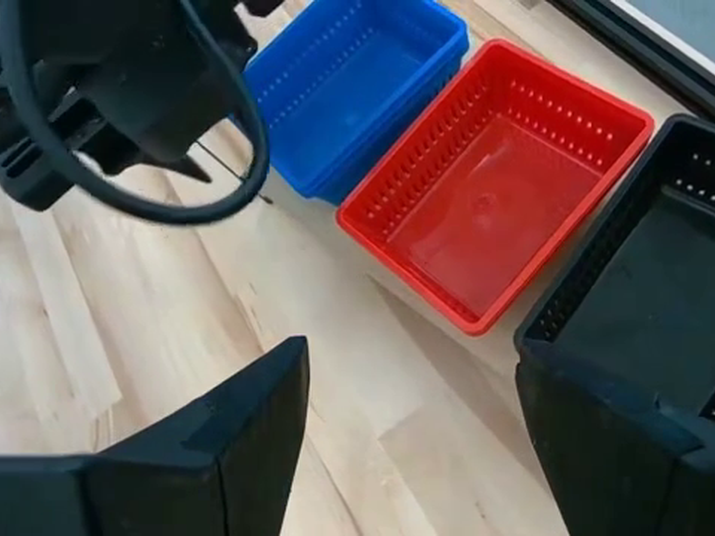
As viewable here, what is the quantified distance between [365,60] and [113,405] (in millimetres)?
385

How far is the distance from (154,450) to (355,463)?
338 mm

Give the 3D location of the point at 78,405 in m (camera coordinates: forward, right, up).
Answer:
(0.469, -0.267, -0.132)

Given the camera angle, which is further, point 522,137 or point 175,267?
point 175,267

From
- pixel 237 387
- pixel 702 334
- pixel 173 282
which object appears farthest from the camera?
pixel 173 282

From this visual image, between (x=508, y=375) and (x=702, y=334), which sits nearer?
(x=702, y=334)

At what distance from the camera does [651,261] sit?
28.9cm

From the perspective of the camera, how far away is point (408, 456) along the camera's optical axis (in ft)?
1.183

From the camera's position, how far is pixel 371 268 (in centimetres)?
41.2

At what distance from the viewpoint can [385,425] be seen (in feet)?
1.221

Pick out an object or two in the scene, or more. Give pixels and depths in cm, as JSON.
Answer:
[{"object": "black basket", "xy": [706, 283], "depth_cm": 27.6}, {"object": "blue basket", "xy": [346, 82], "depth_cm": 40.6}]

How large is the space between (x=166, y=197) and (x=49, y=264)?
15.5 cm

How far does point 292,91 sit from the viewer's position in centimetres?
40.3

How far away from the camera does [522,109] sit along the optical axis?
1.095ft

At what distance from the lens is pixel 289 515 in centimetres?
37.5

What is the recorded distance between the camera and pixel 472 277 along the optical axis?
32.9cm

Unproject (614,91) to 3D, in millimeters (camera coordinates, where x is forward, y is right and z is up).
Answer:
(392, 213, 146)

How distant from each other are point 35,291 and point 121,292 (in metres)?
0.119
